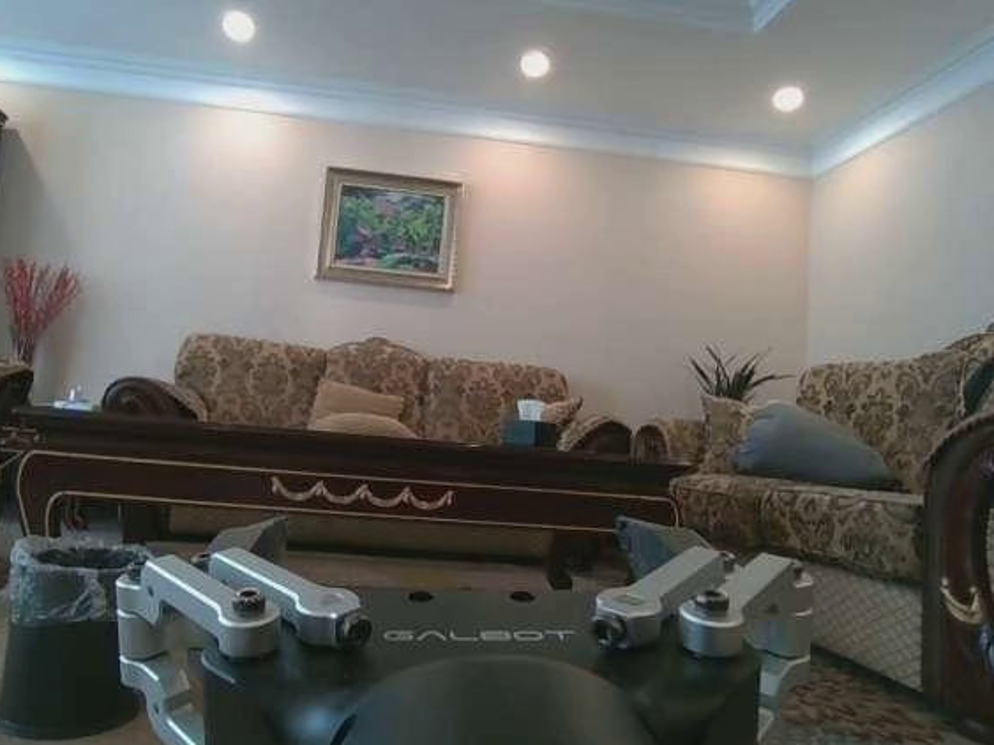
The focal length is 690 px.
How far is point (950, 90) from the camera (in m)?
3.339
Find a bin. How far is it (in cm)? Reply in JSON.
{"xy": [62, 659], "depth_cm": 108.4}
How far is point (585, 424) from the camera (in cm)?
306.2
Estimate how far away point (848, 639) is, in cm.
173.0
